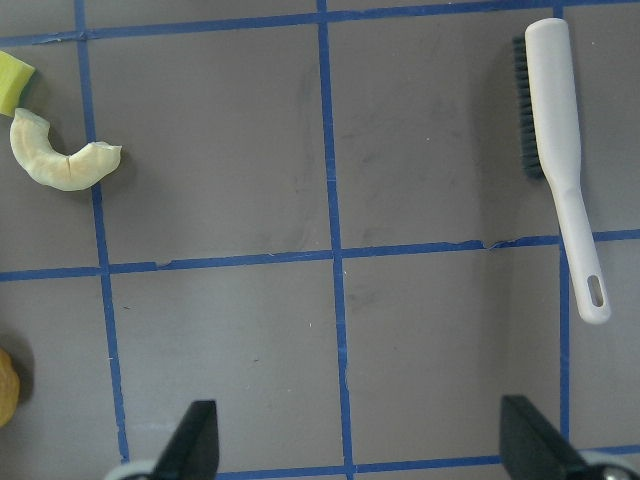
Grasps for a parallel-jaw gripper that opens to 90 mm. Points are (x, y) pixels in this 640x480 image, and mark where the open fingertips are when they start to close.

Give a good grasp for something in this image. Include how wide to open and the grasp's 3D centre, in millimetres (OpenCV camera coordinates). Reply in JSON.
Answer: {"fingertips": [[49, 193], [67, 142]], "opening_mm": 55, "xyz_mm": [-269, -69, 464]}

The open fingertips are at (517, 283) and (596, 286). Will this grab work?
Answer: No

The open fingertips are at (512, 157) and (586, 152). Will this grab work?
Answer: Yes

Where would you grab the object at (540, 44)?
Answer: [[508, 171], [594, 162]]

